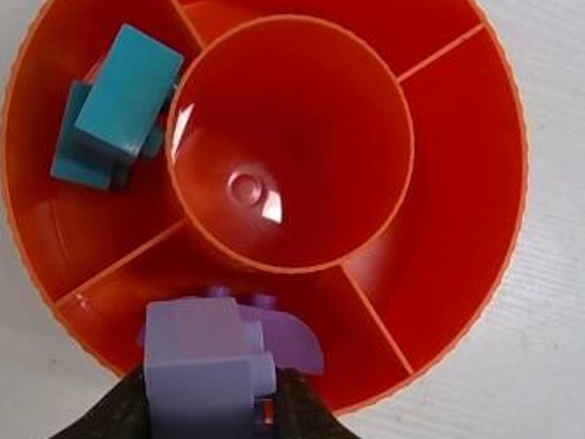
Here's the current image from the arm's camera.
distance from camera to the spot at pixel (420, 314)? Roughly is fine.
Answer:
21 centimeters
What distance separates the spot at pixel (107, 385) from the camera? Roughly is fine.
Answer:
27 centimeters
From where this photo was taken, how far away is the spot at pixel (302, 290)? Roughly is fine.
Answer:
21 centimeters
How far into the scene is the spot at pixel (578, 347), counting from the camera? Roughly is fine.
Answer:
31 centimeters
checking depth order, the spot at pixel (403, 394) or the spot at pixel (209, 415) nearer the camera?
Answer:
the spot at pixel (209, 415)
